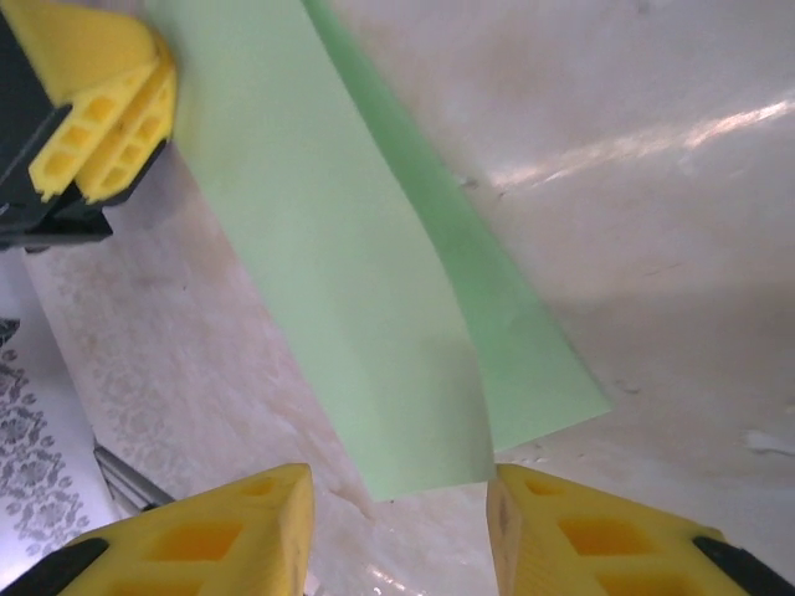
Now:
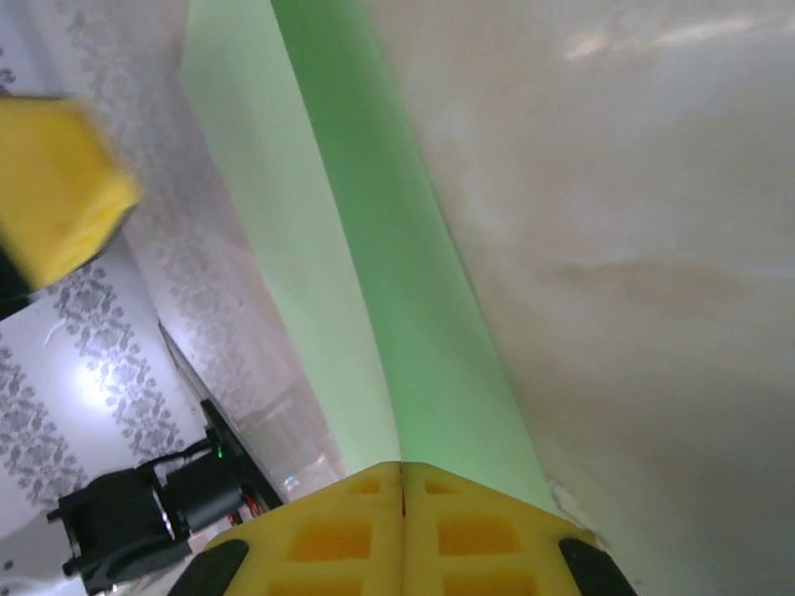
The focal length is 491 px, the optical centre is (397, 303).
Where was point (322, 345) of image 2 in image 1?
[257, 239]
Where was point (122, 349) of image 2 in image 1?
[50, 484]
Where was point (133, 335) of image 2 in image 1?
[64, 467]
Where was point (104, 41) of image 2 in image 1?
hidden
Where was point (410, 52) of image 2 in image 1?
out of view
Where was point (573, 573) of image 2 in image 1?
on the gripper
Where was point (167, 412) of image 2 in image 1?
hidden
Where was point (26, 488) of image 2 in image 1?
out of view
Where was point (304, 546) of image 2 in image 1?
on the gripper
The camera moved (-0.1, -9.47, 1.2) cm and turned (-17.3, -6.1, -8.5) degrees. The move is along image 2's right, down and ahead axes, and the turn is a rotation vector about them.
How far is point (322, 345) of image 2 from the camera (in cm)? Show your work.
Match in image 1: (257, 239)
Lens distortion: small
Corrected for the turn = (257, 239) rotated by (17.3, 6.1, 8.5) degrees = (325, 63)
Parallax in y = 63 − 345 = -282 px
Pixels from centre = 63 − 303 = -240 px
Depth = (focal length × move down − pixels from centre × move ahead) / parallax = (491 × (-9.47) − (-240) × 1.2) / (-282) = (-4649.77 − (-288)) / (-282) = -4361.77 / (-282) = 15.5 cm
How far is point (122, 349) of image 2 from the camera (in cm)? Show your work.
Match in image 1: (50, 484)
Lens distortion: small
Corrected for the turn = (50, 484) rotated by (17.3, 6.1, 8.5) degrees = (127, 279)
Parallax in y = 279 − 349 = -70 px
Pixels from centre = 279 − 303 = -24 px
Depth = (focal length × move down − pixels from centre × move ahead) / parallax = (491 × (-9.47) − (-24) × 1.2) / (-70) = (-4649.77 − (-28.8)) / (-70) = -4620.97 / (-70) = 66.0 cm
